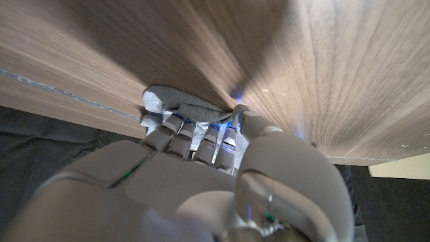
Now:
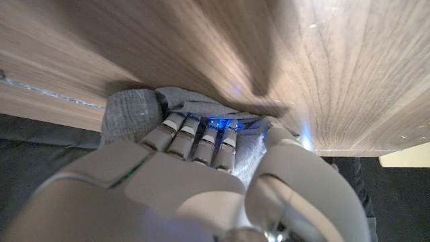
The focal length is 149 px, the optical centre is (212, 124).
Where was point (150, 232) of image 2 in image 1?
on the gripper
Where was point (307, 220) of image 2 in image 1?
moved
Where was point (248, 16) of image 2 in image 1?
out of view
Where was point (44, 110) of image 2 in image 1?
out of view
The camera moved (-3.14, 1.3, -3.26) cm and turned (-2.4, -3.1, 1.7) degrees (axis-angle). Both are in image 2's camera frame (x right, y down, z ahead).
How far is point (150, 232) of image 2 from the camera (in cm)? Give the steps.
Match in image 1: it moves with the camera, so can't triangulate
Depth ≈ 4.9 cm
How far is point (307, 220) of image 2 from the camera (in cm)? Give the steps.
Match in image 1: it moved, so can't triangulate
Depth ≈ 4.9 cm
